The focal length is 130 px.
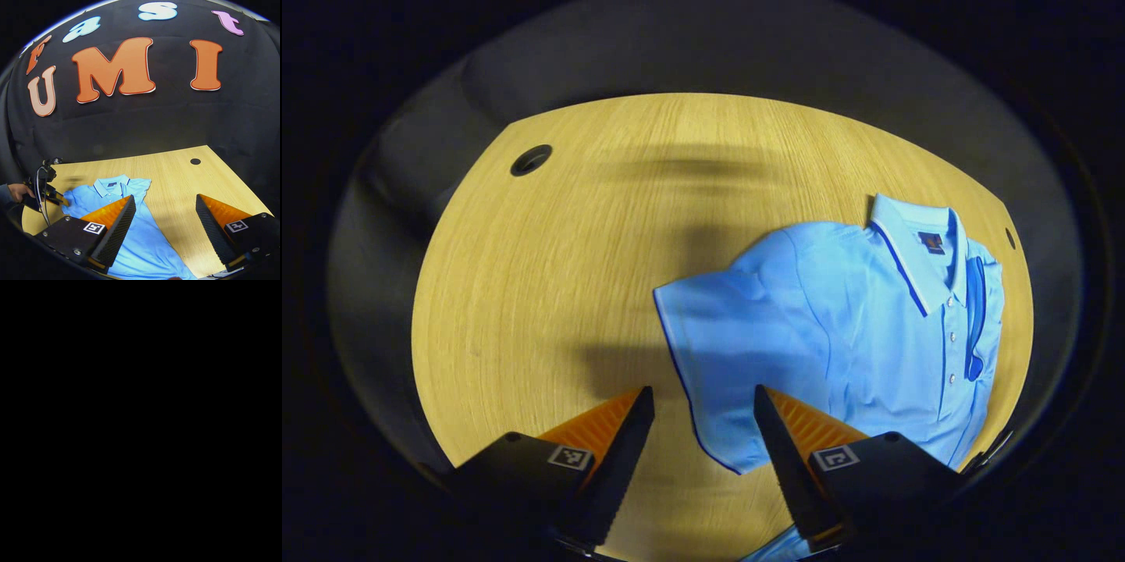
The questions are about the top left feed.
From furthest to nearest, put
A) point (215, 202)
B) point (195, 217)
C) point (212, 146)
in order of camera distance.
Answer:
point (212, 146) → point (195, 217) → point (215, 202)

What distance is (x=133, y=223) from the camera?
304 mm

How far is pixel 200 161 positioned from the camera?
1.792 ft

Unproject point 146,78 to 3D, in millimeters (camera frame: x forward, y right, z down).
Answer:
(454, 15, -285)

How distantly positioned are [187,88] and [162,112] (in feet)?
0.56

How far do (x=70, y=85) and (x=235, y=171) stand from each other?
1.10m

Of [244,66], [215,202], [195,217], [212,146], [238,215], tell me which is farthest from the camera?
[212,146]

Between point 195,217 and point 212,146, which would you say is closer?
point 195,217

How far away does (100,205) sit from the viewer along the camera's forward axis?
38.8 centimetres

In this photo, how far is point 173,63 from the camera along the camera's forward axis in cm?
41.4

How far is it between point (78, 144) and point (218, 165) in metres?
0.73

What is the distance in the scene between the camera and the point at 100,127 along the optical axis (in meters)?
0.59

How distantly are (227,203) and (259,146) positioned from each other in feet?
1.61

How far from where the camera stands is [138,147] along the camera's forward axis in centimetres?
66.3

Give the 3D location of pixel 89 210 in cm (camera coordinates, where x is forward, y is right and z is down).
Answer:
(36.3, -20.1, 28.5)

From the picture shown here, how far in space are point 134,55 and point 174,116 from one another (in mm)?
365

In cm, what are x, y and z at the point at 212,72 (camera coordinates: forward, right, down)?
(41.6, 30.6, -35.2)

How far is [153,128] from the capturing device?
1.956 feet

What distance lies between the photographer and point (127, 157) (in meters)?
0.70

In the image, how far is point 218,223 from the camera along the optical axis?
63 millimetres

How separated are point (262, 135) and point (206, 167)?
0.42 meters

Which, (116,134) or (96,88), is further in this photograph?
(116,134)
